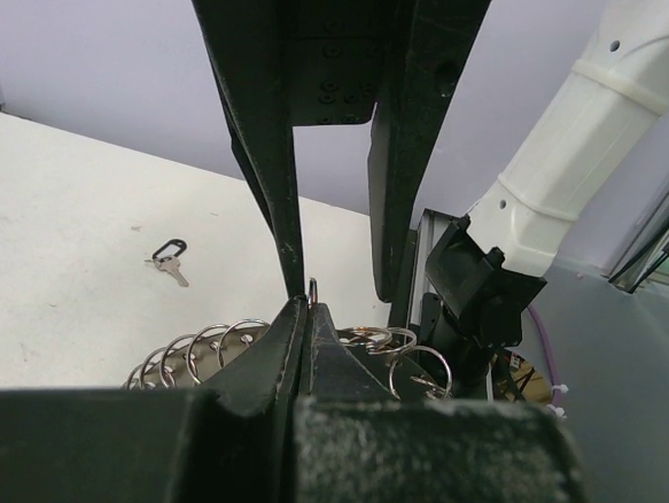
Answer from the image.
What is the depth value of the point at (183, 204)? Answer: I'd say 59 centimeters.
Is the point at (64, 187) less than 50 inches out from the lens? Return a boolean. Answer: True
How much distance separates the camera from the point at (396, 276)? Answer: Its depth is about 16 centimeters.
